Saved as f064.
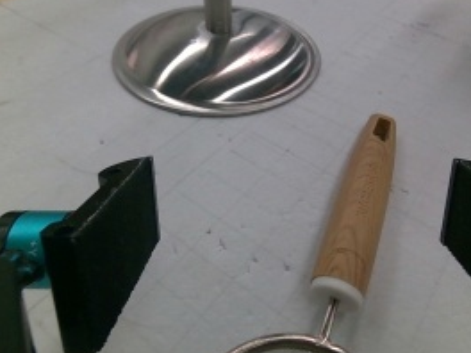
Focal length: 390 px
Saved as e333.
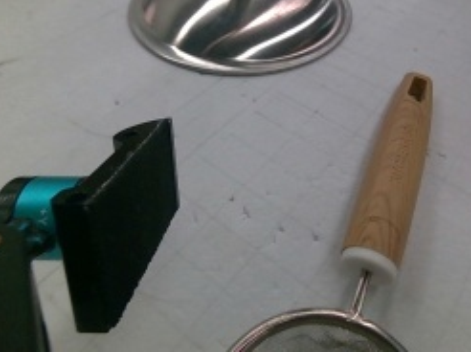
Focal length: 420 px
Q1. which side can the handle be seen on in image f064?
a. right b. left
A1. a.

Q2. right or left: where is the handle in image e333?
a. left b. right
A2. b.

